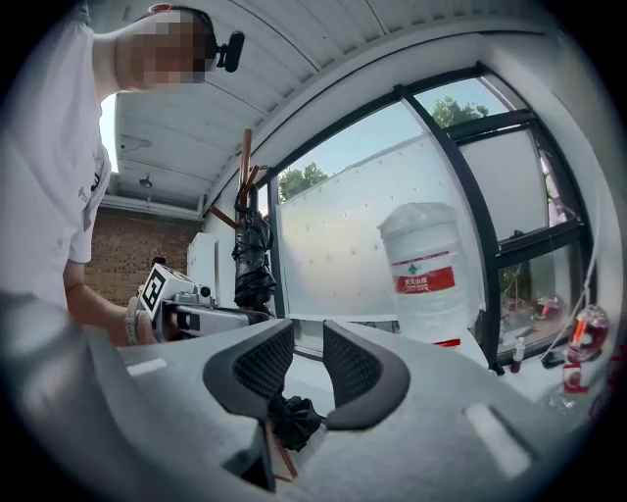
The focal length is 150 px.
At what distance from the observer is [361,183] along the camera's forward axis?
1.10 meters

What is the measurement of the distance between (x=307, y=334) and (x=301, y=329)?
83 millimetres

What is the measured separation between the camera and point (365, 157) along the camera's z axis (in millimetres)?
1080

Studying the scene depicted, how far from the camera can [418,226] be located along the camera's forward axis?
361 mm

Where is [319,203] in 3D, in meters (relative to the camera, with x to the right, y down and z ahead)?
(0.085, -0.418, 1.345)

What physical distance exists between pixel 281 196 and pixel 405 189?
1336mm

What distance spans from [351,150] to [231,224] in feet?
4.26

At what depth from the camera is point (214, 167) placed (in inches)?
74.82

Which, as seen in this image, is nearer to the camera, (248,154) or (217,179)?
(248,154)

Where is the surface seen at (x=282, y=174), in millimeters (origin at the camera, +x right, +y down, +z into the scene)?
(-362, -959, 1778)

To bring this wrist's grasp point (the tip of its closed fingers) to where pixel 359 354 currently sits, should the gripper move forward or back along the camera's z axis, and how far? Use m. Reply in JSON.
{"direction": "back", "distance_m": 0.038}

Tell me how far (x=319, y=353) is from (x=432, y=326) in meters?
1.17

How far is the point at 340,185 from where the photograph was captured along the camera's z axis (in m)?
1.22

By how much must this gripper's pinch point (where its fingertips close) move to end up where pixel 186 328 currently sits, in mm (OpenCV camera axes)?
(-153, 52, 37)

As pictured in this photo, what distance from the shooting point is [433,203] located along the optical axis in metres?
0.35

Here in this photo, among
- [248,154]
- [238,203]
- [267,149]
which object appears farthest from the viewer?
[267,149]

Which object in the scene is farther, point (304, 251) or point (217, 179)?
point (217, 179)

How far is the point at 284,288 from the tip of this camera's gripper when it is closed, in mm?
1487

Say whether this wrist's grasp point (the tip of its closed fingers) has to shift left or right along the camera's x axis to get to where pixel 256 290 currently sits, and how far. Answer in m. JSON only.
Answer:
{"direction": "left", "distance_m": 0.102}

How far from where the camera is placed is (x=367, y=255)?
3.374 feet

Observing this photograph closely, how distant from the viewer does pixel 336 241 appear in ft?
3.94

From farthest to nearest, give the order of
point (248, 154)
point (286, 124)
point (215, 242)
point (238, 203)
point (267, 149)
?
point (215, 242)
point (267, 149)
point (286, 124)
point (248, 154)
point (238, 203)

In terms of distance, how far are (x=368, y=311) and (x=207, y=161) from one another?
8.941 feet

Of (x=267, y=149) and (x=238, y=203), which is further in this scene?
(x=267, y=149)

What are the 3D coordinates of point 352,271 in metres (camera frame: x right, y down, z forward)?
(0.316, 0.174, 1.096)

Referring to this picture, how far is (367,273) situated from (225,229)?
86.46 inches

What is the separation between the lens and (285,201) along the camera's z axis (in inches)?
65.35
